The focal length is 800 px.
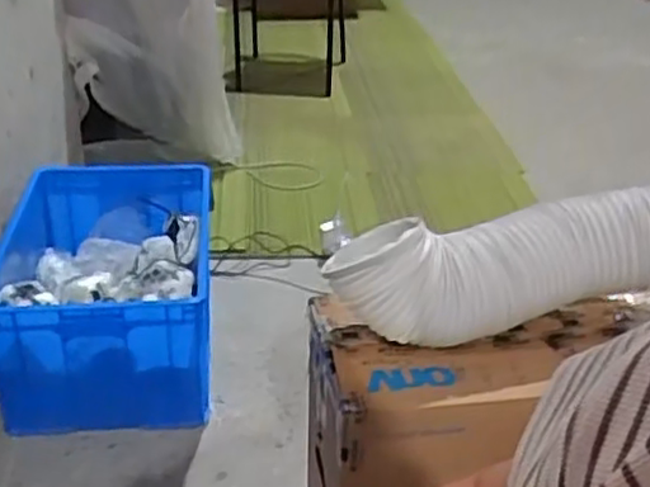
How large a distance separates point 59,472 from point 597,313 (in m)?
1.01

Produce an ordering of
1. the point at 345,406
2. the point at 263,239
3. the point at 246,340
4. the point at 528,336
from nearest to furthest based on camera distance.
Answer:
the point at 345,406, the point at 528,336, the point at 246,340, the point at 263,239

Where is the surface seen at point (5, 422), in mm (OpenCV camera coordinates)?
(-652, 367, 1622)

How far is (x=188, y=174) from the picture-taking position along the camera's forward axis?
6.541 feet

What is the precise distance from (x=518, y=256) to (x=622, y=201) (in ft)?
0.55

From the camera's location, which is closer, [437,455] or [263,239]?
[437,455]

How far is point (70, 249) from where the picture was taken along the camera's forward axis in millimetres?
2071

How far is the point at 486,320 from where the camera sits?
1046 mm

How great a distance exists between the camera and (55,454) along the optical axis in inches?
60.08

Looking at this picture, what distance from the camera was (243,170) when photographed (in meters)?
2.60

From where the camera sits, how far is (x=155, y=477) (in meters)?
1.47

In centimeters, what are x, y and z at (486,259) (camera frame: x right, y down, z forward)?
(20.3, 2.0, 101.8)

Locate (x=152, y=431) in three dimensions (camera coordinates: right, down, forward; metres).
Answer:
(-0.344, 0.377, 1.596)

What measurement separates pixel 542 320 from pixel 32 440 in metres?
1.02

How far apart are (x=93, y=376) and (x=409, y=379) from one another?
0.76 m

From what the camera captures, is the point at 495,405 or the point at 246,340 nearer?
the point at 495,405

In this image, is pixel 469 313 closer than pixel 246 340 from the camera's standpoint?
Yes

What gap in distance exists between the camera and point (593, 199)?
1.07 metres

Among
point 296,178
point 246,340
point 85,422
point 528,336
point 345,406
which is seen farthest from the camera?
point 296,178

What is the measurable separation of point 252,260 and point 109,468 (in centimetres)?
79.0

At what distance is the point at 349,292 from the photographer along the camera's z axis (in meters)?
1.03

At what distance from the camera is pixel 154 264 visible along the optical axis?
1.80 metres

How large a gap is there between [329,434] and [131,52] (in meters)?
1.77
